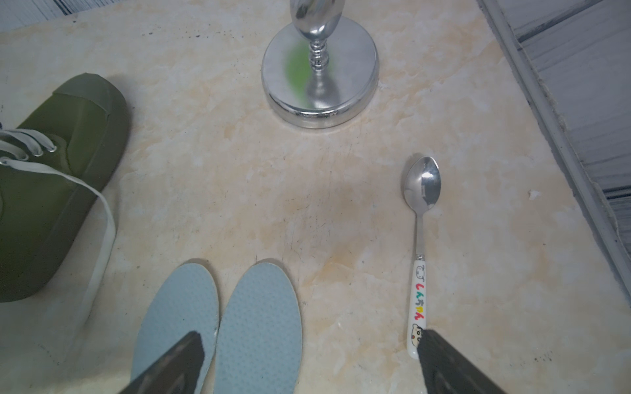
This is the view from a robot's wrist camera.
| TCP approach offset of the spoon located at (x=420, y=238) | 13 centimeters |
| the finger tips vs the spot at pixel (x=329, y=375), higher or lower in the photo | Higher |
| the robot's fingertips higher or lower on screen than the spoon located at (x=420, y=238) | Lower |
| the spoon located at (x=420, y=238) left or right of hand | Right |
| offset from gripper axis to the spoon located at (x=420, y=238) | Right: 11 centimeters, down: 4 centimeters |
